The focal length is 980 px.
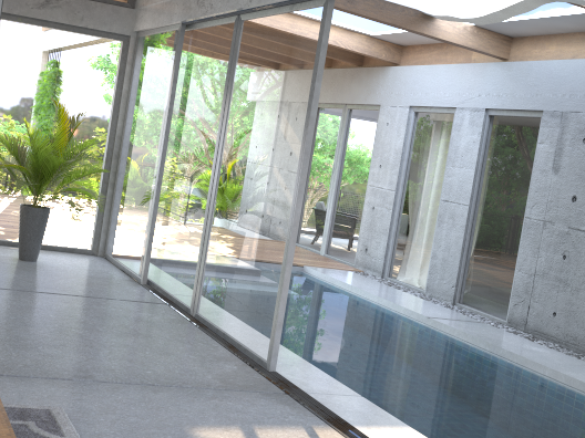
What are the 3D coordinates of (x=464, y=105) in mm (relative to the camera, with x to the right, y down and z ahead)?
(2189, -1454, 12748)

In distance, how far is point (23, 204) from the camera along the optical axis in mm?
10543

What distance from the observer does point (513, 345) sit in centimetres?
1017

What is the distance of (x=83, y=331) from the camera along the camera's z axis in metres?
7.46

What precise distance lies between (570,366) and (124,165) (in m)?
5.33

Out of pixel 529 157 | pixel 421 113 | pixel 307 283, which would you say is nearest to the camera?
pixel 529 157

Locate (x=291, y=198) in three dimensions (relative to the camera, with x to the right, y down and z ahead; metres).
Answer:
(-0.01, -0.15, 7.17)

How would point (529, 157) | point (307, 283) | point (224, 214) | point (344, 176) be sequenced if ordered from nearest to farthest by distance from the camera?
point (224, 214)
point (529, 157)
point (307, 283)
point (344, 176)

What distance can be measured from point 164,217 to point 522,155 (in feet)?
14.4

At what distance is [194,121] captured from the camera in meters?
9.47

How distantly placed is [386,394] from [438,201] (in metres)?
6.11

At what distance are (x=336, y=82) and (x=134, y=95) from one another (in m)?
5.53

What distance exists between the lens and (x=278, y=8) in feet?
25.6

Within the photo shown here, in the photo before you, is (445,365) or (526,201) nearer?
(445,365)

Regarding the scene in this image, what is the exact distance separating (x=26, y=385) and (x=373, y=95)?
1008cm

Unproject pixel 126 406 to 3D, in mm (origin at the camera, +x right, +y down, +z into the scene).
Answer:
(-961, 1089, 5669)

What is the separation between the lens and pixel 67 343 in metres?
6.97

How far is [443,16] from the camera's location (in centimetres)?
1118

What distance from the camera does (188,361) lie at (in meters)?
7.08

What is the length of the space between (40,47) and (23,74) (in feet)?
1.24

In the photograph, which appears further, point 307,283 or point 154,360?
point 307,283

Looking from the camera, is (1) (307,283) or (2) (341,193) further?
(2) (341,193)

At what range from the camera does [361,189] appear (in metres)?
15.1
